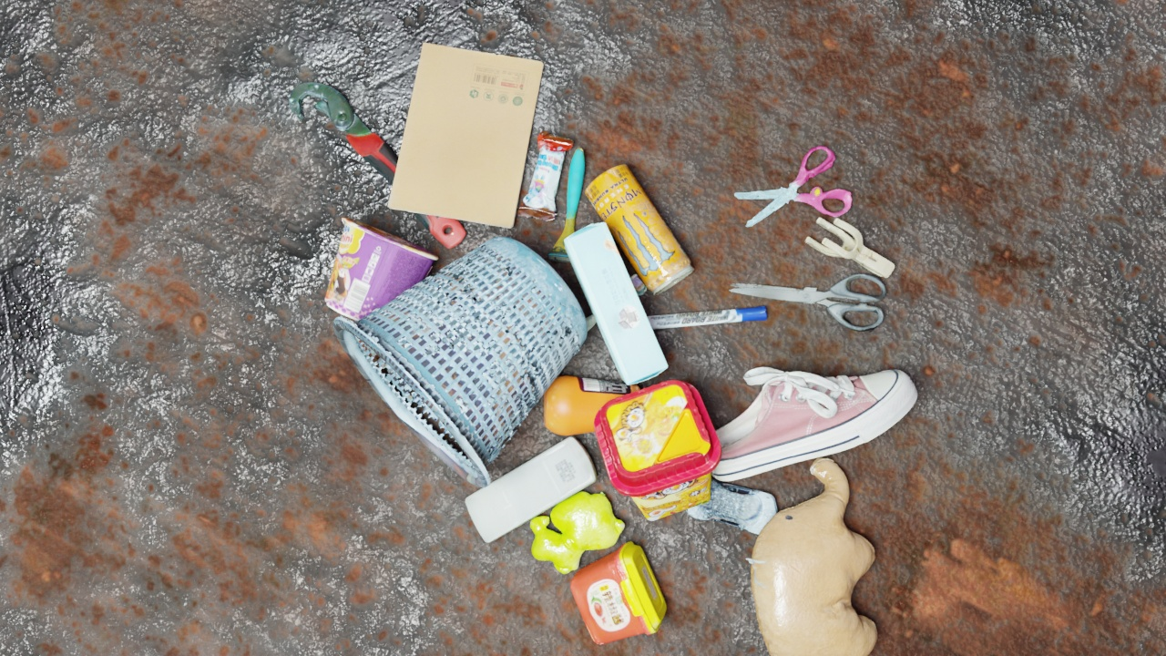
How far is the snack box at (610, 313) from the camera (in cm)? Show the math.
Endpoints: (582, 228), (647, 381)
Real size ~ 18.1 cm
Size in the image = sqrt((647 - 582)**2 + (381 - 228)**2) = 166 px
Focal length ~ 840 px
Distance = focal length * real size / size in the image = 840 * 18.1 / 166 = 91.6 cm
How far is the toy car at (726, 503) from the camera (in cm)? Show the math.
Endpoints: (688, 508), (763, 528)
Real size ~ 8.6 cm
Size in the image = sqrt((763 - 688)**2 + (528 - 508)**2) = 78 px
Distance = focal length * real size / size in the image = 840 * 8.6 / 78 = 92.6 cm
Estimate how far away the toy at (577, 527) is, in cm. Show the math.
Endpoints: (534, 558), (612, 507)
Real size ~ 10.4 cm
Size in the image = sqrt((612 - 534)**2 + (558 - 507)**2) = 93 px
Distance = focal length * real size / size in the image = 840 * 10.4 / 93 = 93.9 cm
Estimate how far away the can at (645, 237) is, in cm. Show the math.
Endpoints: (602, 172), (675, 284)
Real size ~ 15.1 cm
Size in the image = sqrt((675 - 602)**2 + (284 - 172)**2) = 134 px
Distance = focal length * real size / size in the image = 840 * 15.1 / 134 = 94.7 cm
